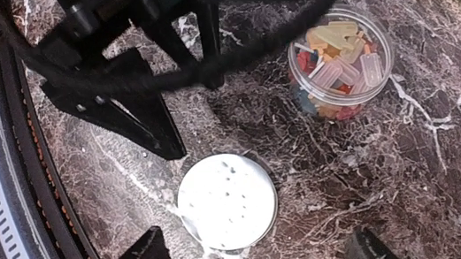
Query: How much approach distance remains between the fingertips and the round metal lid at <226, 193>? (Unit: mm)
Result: 117 mm
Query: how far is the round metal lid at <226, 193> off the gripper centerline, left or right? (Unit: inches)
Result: Left: 1.0 in
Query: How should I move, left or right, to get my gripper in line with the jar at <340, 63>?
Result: Right
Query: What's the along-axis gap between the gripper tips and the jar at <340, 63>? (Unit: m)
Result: 0.160 m
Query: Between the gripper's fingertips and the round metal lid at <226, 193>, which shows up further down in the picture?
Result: The gripper's fingertips
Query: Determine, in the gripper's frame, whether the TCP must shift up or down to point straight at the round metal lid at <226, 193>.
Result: Down
